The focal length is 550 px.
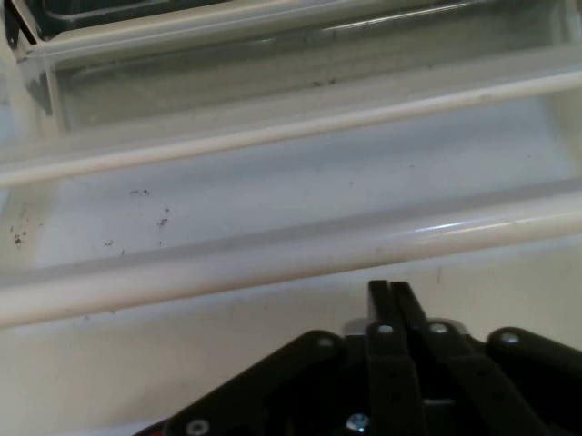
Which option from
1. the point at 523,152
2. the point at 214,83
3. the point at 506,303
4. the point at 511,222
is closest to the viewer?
the point at 511,222

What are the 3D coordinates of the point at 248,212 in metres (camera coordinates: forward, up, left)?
(0.350, 0.003, 0.027)

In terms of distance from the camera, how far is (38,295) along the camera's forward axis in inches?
7.16

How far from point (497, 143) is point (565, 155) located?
4.0 centimetres

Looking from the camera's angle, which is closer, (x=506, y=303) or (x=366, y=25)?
(x=506, y=303)

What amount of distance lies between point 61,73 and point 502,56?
12.44 inches

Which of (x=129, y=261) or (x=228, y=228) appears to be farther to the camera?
(x=228, y=228)

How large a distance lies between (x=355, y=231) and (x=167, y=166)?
231 mm

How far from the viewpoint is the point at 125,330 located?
312 millimetres

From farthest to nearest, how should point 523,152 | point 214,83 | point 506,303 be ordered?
point 214,83 > point 523,152 > point 506,303

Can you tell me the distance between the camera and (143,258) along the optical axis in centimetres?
18.5

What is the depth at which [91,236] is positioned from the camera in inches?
13.97

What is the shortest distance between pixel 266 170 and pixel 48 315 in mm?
206

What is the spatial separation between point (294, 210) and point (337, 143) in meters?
0.06

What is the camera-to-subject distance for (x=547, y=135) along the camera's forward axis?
0.35 metres

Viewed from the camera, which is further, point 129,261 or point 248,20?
point 248,20

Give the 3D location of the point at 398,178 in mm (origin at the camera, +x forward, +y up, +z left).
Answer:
(350, 25, -68)

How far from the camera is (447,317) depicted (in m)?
0.29

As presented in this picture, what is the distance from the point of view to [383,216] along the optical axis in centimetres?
18.5

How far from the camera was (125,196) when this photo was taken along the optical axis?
0.37m

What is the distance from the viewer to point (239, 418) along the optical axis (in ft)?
0.35

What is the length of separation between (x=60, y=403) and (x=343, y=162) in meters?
0.22

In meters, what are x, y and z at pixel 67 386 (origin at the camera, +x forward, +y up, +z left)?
(0.297, -0.091, 0.120)
